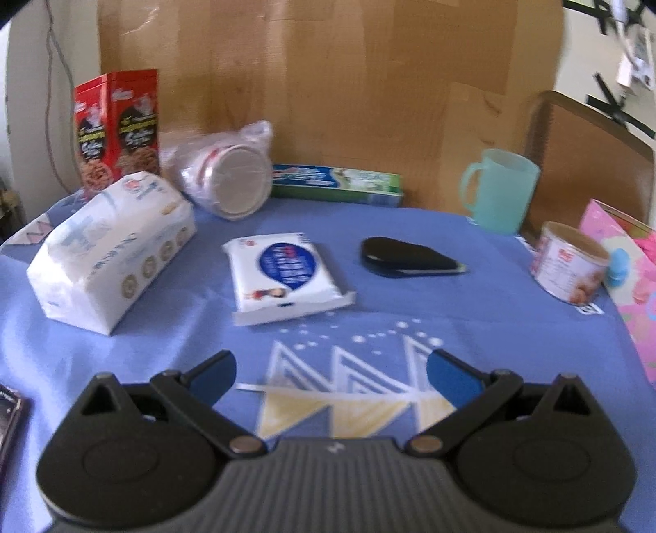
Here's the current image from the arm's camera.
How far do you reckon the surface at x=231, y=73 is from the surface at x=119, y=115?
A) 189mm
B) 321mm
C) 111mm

A

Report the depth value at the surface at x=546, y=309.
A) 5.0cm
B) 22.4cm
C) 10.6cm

B

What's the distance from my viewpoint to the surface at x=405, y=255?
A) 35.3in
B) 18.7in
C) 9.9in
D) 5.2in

C

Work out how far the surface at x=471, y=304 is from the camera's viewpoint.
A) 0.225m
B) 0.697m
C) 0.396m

A

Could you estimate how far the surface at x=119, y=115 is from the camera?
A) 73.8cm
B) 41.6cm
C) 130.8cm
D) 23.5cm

D

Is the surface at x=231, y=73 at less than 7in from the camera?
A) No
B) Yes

A

